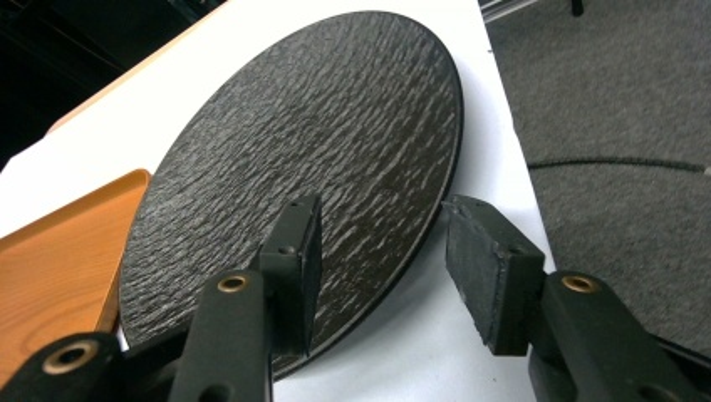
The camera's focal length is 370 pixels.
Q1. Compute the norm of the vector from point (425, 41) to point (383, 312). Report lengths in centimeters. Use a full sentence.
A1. distance from point (425, 41) to point (383, 312) is roughly 11.8 centimeters

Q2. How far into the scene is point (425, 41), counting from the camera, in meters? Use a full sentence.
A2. Measured from the camera, point (425, 41) is 0.163 meters away.

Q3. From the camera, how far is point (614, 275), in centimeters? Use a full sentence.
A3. Seen from the camera, point (614, 275) lies at a depth of 64.6 centimeters.

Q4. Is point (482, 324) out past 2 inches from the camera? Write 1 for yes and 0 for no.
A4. 1

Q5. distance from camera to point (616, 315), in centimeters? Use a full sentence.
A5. In this image, the depth of point (616, 315) is roughly 5.8 centimeters.

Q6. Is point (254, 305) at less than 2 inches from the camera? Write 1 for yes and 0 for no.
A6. 0

